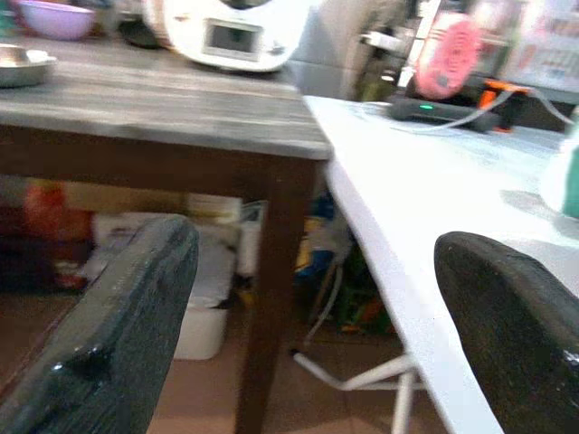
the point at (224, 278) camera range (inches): 35.1
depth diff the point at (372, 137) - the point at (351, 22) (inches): -19.3
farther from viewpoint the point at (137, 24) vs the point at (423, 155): point at (137, 24)
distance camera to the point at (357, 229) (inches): 13.7
